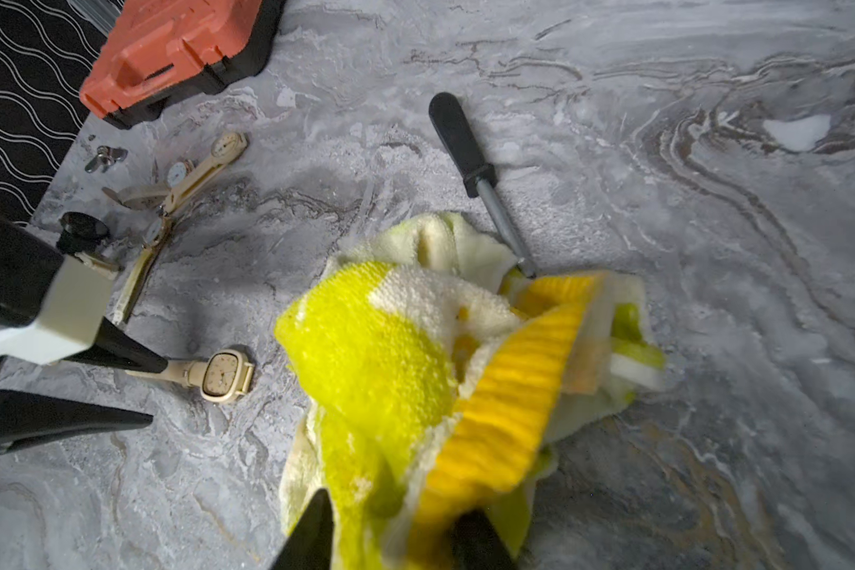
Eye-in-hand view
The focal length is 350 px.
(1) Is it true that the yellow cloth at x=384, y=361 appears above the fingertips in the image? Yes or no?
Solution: yes
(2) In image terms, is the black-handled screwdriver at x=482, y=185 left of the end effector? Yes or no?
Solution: no
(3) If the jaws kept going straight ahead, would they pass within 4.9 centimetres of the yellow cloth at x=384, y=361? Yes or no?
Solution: yes
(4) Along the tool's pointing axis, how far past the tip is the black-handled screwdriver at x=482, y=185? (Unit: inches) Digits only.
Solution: 5.9
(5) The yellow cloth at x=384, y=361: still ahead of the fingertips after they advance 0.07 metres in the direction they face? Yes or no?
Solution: no
